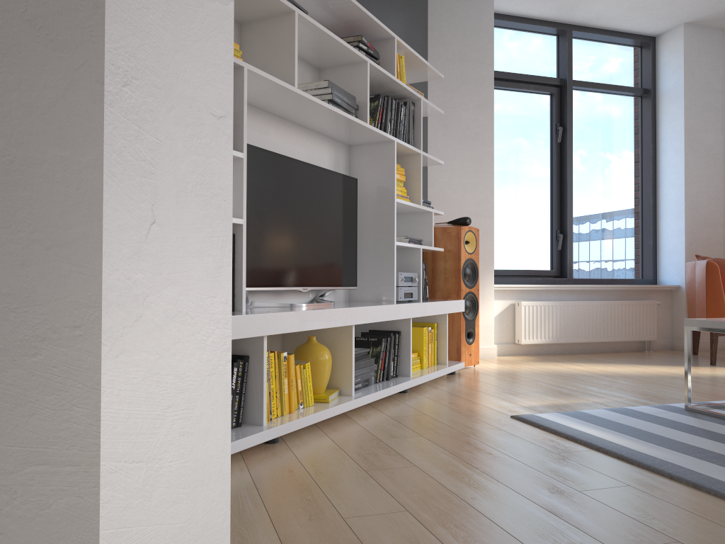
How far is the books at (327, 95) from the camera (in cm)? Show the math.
Edge pixels: (298, 84), (356, 113)
Actual size ≈ 33.3 cm
Apparent size = √((356 - 298)² + (113 - 84)²) = 65 px
Focal length ≈ 630 px
Distance from the camera = focal length · actual size / apparent size = 630 · 33.3 / 65 = 322.8 cm
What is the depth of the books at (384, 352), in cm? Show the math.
Edge pixels: (375, 330), (385, 380)
Actual size ≈ 28.2 cm
Apparent size = √((385 - 375)² + (380 - 330)²) = 51 px
Distance from the camera = focal length · actual size / apparent size = 630 · 28.2 / 51 = 348.4 cm
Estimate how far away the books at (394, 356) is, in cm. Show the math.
Edge pixels: (392, 330), (390, 377)
Actual size ≈ 26.6 cm
Apparent size = √((392 - 390)² + (377 - 330)²) = 47 px
Distance from the camera = focal length · actual size / apparent size = 630 · 26.6 / 47 = 356.6 cm
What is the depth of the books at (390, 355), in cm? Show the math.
Edge pixels: (384, 330), (384, 380)
Actual size ≈ 28.7 cm
Apparent size = 380 - 330 = 50 px
Distance from the camera = focal length · actual size / apparent size = 630 · 28.7 / 50 = 361.6 cm
